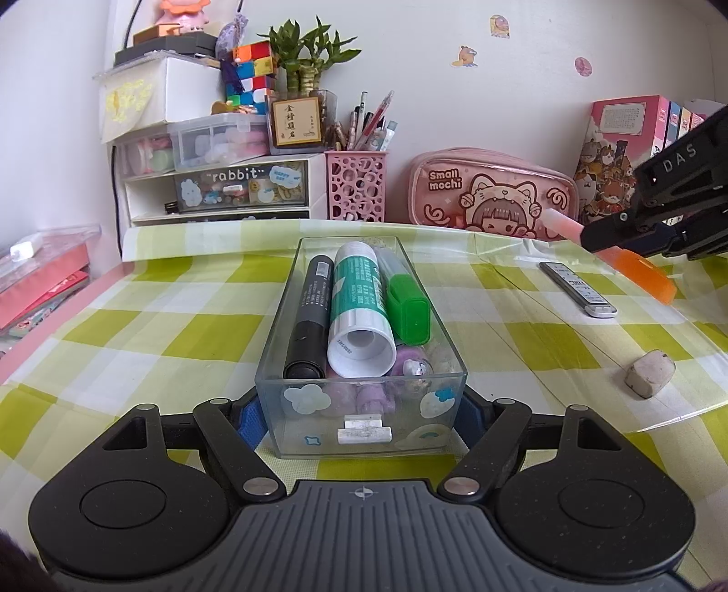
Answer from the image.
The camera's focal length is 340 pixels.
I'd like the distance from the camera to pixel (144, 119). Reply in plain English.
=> Seen from the camera, pixel (144, 119) lies at a depth of 239 millimeters.
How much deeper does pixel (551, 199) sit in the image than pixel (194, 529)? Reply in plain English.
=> The difference in camera distance, pixel (551, 199) minus pixel (194, 529), is 314 millimeters.
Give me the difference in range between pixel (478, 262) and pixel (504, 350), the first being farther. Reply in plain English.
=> The camera's distance to pixel (478, 262) is greater than its distance to pixel (504, 350) by 128 millimeters.
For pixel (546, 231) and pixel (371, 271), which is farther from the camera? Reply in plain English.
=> Between pixel (546, 231) and pixel (371, 271), the one lying at greater depth is pixel (546, 231).
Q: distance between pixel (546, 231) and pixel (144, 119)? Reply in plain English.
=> The estimated distance from pixel (144, 119) to pixel (546, 231) is 469 millimeters.
